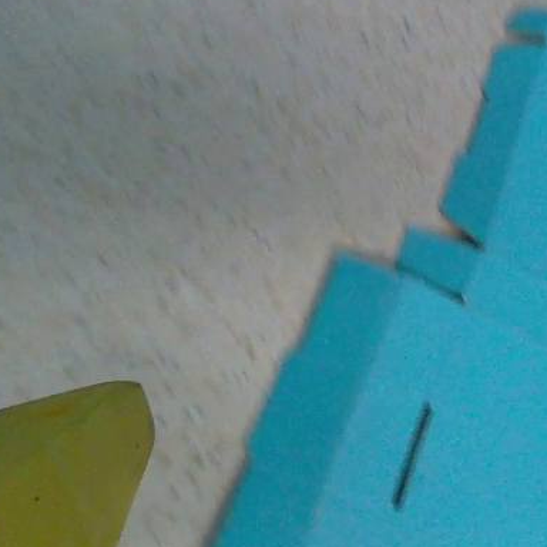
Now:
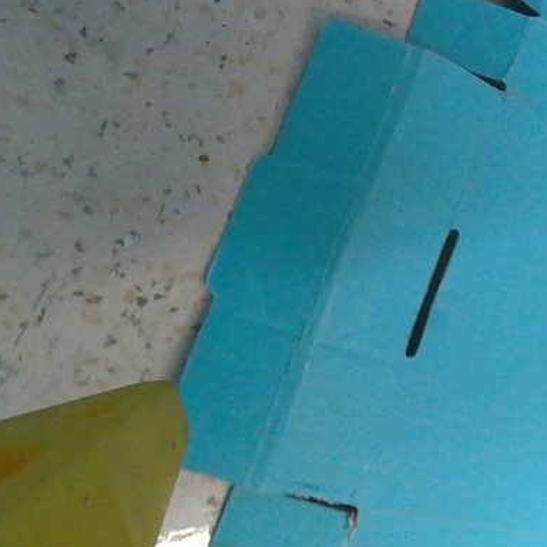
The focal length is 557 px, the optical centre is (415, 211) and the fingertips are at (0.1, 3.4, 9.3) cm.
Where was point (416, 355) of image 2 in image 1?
[402, 505]
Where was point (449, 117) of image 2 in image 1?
[424, 322]
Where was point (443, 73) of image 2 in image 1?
[419, 291]
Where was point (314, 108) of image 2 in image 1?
[329, 318]
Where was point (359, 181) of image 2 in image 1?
[359, 370]
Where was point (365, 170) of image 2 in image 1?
[363, 361]
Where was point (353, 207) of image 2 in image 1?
[355, 389]
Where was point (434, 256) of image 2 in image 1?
[414, 425]
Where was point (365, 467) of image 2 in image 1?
out of view
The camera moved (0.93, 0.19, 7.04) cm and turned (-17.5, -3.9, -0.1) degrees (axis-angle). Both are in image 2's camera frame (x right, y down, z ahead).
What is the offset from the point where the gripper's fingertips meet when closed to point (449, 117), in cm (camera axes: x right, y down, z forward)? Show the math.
Match in image 1: (424, 322)
Lens distortion: small
With the camera's turn undone = (424, 322) rotated by (17.5, 3.9, 0.1) degrees = (462, 150)
Disparity in y = 150 - 117 = 33 px
Pixels from centre = 150 - 211 = -61 px
Depth = (focal length * move down - pixels from centre * move ahead) / disparity = (557 * 0.19 - (-61) * 7.04) / 33 = (105.83 - (-429.44)) / 33 = 535.27 / 33 = 16.2 cm
Right of the camera = (x - centre x) * depth / focal length = (449 - 415) * 16.2 / 557 = 1.0 cm
Down from the camera = (y - centre y) * depth / focal length = (117 - 211) * 16.2 / 557 = -2.7 cm
From the fingertips = (right, down, depth) - fingertips = (1.0, -2.7, 16.2) - (0.1, 3.4, 9.3) = (0.9, -6.1, 6.9) cm
If I closed now, would that point be between the fingertips? no
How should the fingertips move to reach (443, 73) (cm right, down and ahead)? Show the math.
Match in image 1: (419, 291)
Lens distortion: small
With the camera's turn undone = (419, 291) rotated by (17.5, 3.9, 0.1) degrees = (457, 119)
Disparity in y = 119 - 73 = 46 px
Pixels from centre = 119 - 211 = -92 px
Depth = (focal length * move down - pixels from centre * move ahead) / disparity = (557 * 0.19 - (-92) * 7.04) / 46 = (105.83 - (-647.68)) / 46 = 753.51 / 46 = 16.4 cm
Right of the camera = (x - centre x) * depth / focal length = (443 - 415) * 16.4 / 557 = 0.8 cm
Down from the camera = (y - centre y) * depth / focal length = (73 - 211) * 16.4 / 557 = -4.1 cm
From the fingertips = (right, down, depth) - fingertips = (0.8, -4.1, 16.4) - (0.1, 3.4, 9.3) = (0.7, -7.5, 7.1) cm
If I closed now, would that point be between the fingertips? no
